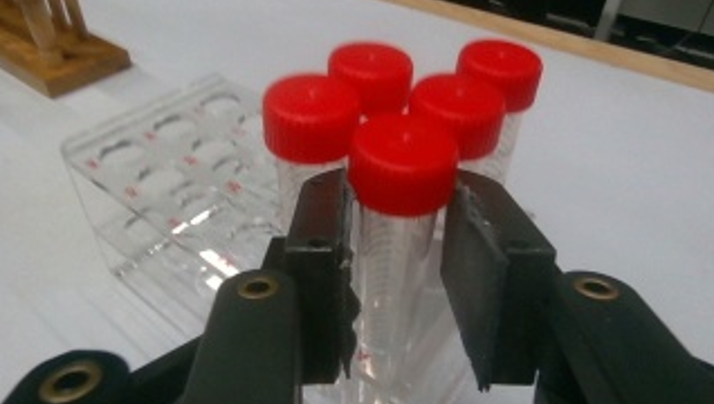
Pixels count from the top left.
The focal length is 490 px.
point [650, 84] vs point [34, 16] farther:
point [650, 84]
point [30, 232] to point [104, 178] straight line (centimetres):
11.1
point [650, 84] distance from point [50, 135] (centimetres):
43.9
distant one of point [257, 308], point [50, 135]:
point [50, 135]
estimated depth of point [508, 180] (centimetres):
28.7
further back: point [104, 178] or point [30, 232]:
point [30, 232]
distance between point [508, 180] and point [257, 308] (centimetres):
24.7
